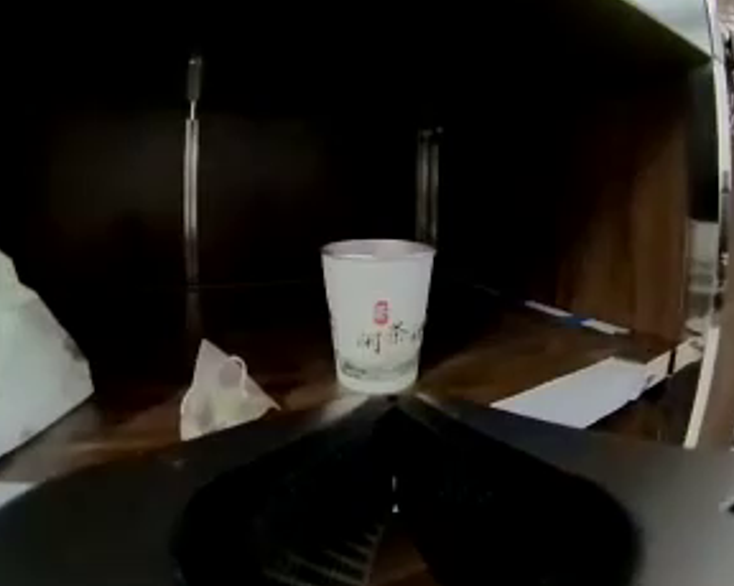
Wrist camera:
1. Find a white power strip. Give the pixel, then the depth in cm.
White power strip not found
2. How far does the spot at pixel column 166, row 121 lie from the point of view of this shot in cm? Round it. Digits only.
40
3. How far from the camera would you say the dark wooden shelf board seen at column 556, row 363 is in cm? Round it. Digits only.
23
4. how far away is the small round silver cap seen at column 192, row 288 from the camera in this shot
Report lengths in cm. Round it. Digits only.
Not found
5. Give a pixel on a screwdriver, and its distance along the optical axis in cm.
Screwdriver not found
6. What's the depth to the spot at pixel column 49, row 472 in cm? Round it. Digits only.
15
